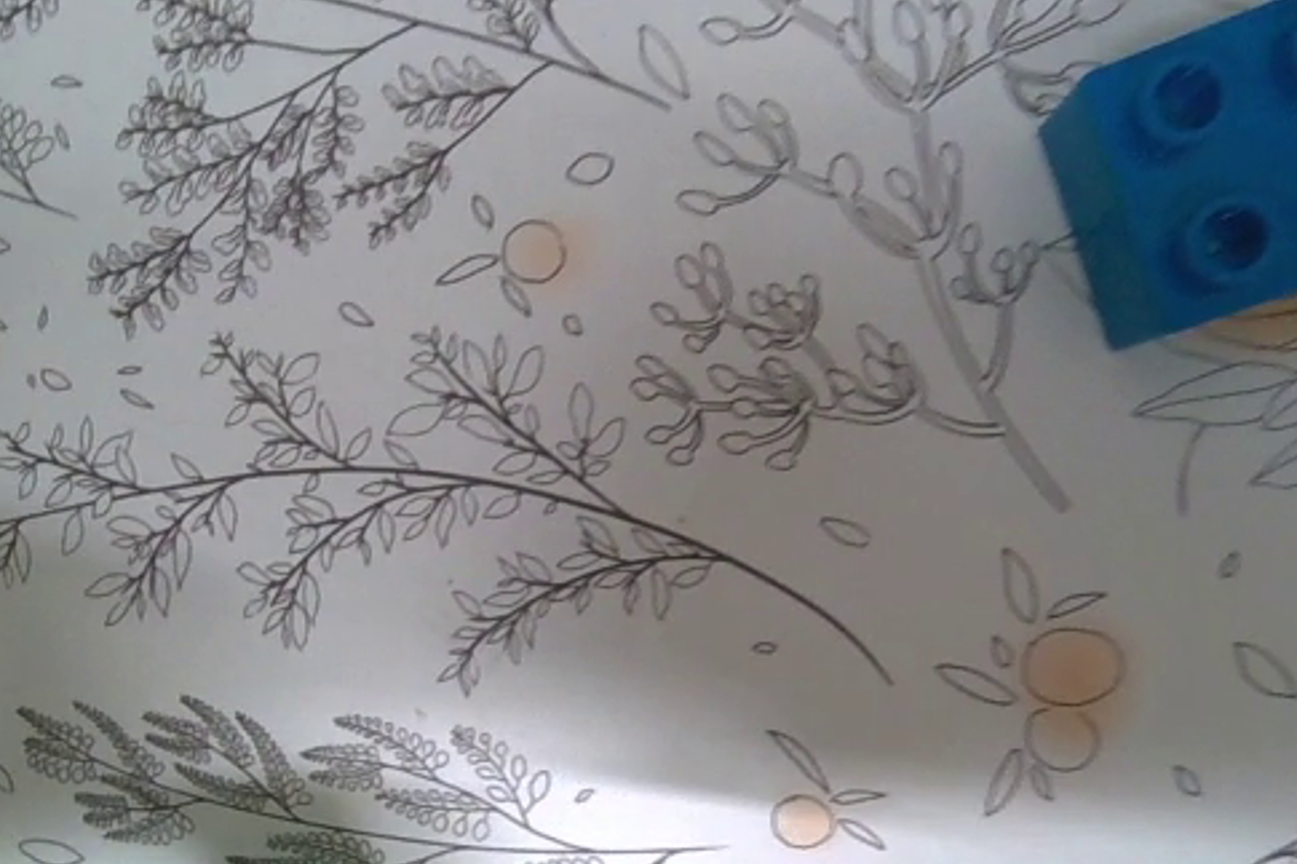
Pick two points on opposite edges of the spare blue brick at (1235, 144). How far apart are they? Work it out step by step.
Actual size: about 3.1 cm
Endpoints: (1197, 30), (1286, 297)
Apparent size = sqrt((1286 - 1197)^2 + (297 - 30)^2) = 281 px
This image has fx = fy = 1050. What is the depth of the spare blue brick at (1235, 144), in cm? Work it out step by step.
Depth = focal length * actual size / apparent size = 1050 * 3.1 / 281 = 11.6 cm
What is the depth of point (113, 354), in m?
0.160
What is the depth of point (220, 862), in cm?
16.4
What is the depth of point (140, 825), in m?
0.166
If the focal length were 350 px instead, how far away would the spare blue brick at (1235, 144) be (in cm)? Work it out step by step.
Depth = focal length * actual size / apparent size = 350 * 3.1 / 281 = 3.9 cm
